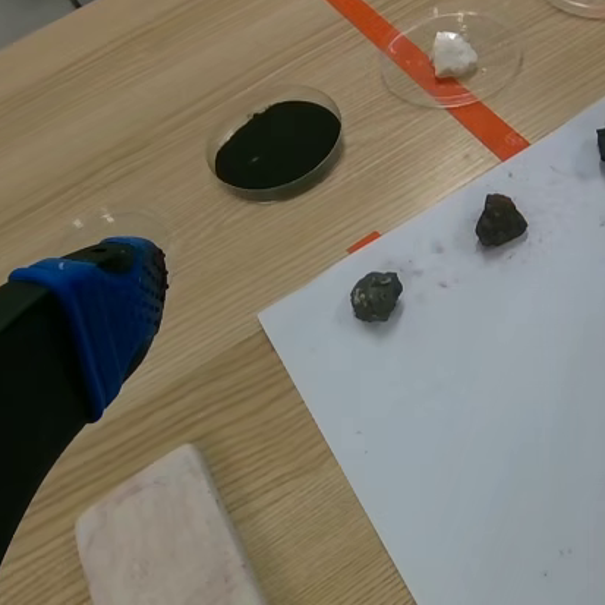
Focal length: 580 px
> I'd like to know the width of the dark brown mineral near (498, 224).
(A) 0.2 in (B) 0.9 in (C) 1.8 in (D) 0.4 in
B
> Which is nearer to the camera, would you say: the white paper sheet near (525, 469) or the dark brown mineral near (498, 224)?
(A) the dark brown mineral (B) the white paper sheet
B
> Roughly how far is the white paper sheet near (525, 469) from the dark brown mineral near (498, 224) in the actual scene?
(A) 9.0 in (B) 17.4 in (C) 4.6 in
C
